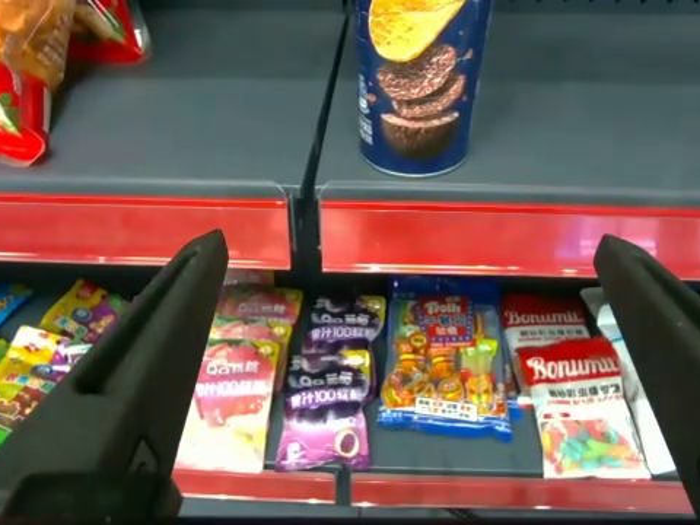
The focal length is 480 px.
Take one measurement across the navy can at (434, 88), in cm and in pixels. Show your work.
Actual size ≈ 6.1 cm
Edges: (359, 88), (477, 88)
Size in the image = 477 − 359 = 118 px
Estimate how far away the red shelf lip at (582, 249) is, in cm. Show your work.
Actual size ≈ 3.9 cm
Edges: (582, 276), (584, 206)
Size in the image = √((584 − 582)² + (276 − 206)²) = 70 px
Depth = focal length × actual size / size in the image = 480 × 3.9 / 70 = 26.7 cm
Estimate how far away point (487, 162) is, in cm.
27.9
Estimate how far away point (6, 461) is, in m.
0.066
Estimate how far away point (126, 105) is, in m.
0.338
